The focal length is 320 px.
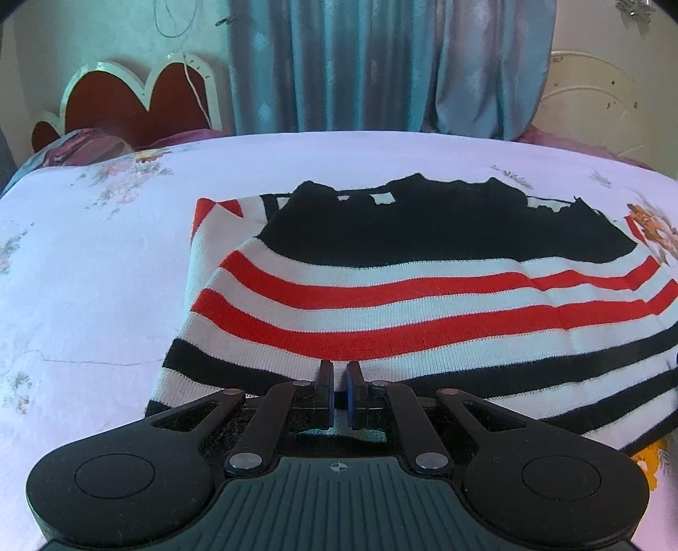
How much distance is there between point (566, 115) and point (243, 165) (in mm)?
1753

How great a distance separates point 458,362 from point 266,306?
111 millimetres

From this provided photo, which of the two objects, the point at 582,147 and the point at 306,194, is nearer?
the point at 306,194

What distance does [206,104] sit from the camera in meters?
1.222

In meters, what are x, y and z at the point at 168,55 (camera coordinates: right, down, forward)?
(-0.814, -1.139, 1.025)

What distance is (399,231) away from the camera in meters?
0.243

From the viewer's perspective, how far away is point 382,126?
130.7 cm

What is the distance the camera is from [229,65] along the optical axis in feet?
3.504

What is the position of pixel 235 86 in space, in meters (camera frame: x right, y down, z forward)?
(-0.466, -0.927, 1.145)

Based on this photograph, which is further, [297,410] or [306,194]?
[306,194]

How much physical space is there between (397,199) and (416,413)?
0.238 meters

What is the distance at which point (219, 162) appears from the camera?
37.1 cm

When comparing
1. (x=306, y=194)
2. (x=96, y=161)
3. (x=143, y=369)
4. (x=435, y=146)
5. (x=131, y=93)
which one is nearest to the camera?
(x=143, y=369)

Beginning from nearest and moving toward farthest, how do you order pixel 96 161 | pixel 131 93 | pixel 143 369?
1. pixel 143 369
2. pixel 96 161
3. pixel 131 93

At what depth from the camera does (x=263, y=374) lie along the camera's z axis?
5.99 inches

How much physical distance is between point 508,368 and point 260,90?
1.465 meters

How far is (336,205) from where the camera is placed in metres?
0.265

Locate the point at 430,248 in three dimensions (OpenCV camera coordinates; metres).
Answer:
(0.066, -0.033, 0.223)

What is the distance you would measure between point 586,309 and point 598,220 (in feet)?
0.562

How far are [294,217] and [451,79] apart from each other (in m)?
1.313

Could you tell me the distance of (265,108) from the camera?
1233 mm

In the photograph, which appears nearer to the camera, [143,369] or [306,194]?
[143,369]

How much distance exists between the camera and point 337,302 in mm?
191
